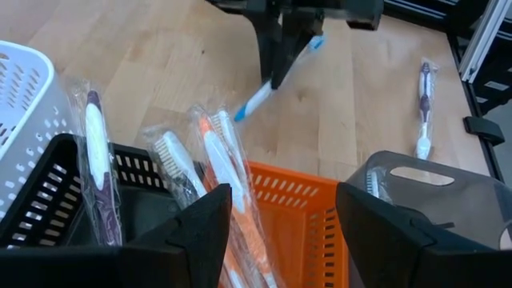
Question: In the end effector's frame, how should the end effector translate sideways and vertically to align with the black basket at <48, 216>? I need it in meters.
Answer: left 0.160 meters and down 0.054 meters

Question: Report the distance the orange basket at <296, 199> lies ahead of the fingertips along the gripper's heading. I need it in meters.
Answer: 0.105 meters

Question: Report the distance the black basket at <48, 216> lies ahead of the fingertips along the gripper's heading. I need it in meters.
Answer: 0.058 meters

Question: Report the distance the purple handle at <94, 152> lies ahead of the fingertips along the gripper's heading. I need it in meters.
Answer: 0.066 meters

